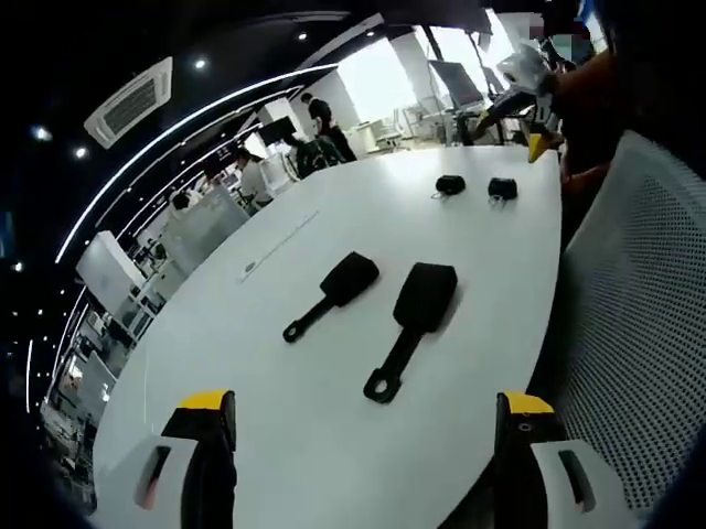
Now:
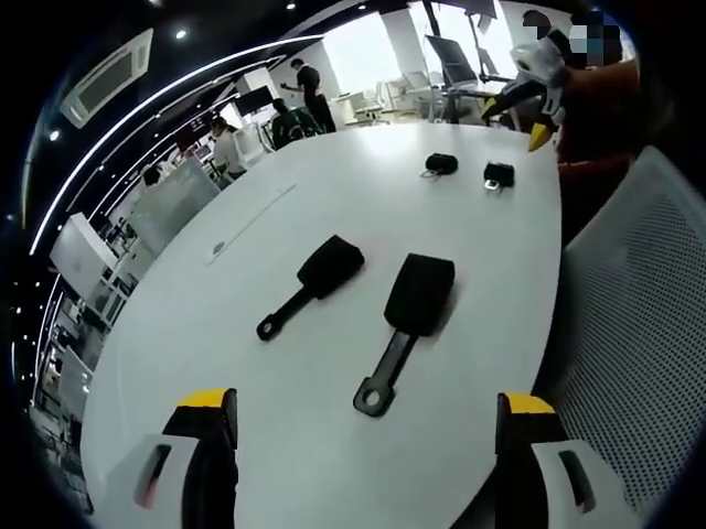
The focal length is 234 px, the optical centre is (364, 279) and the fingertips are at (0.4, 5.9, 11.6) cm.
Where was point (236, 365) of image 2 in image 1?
[262, 365]
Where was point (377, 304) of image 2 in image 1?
[387, 307]
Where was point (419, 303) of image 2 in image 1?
[424, 303]
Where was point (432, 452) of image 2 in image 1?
[434, 437]
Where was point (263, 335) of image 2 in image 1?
[288, 338]
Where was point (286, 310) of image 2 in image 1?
[309, 316]
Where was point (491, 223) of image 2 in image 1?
[493, 233]
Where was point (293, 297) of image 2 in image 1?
[317, 305]
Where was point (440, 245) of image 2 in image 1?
[446, 256]
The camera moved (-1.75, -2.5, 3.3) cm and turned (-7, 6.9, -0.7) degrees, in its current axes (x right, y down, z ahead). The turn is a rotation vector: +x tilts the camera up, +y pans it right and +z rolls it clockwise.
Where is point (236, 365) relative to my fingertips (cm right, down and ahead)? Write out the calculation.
Same point in image 1: (262, 365)
Lens distortion: too large to triangulate
Estimated depth: about 24.9 cm
Right of the camera: about -16.0 cm
Down from the camera: about 10.8 cm
From the fingertips = (right, down, depth) - fingertips = (-16.0, 10.8, 24.9) - (0.4, 5.9, 11.6) = (-16.4, 4.9, 13.3) cm
Between the fingers? no
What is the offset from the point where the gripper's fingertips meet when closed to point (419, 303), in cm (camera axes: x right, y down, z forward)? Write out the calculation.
Same point in image 1: (424, 303)
Lens distortion: small
With the camera's turn undone = (424, 303) rotated by (7, -6.9, 0.7) degrees = (394, 275)
Parallax in y = 275 - 303 = -28 px
Pixels from centre = 275 - 279 = -4 px
Depth = (focal length * move down - pixels from centre * move ahead) / parallax = (234 * (-2.5) - (-4) * 3.3) / (-28) = (-585 - (-13.2)) / (-28) = -571.8 / (-28) = 20.4 cm
Right of the camera = (x - centre x) * depth / focal length = (419 - 364) * 20.4 / 234 = 4.8 cm
Down from the camera = (y - centre y) * depth / focal length = (303 - 279) * 20.4 / 234 = 2.1 cm
From the fingertips = (right, down, depth) - fingertips = (4.8, 2.1, 20.4) - (0.4, 5.9, 11.6) = (4.4, -3.8, 8.8) cm
Between the fingers? no
